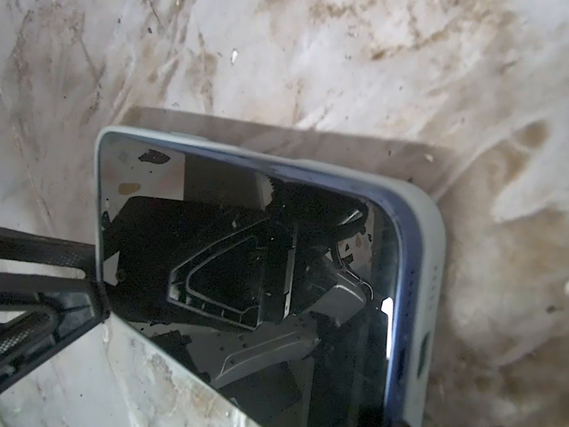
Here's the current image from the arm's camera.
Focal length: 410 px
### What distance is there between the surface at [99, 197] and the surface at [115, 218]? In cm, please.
1.5 cm

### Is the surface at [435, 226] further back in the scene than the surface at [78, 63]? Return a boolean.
false

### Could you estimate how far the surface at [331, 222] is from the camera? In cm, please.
10.0 cm

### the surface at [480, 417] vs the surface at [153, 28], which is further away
the surface at [153, 28]

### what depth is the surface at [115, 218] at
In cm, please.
18.1 cm

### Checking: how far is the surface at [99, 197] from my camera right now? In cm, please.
19.0 cm

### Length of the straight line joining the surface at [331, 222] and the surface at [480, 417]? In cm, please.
5.6 cm

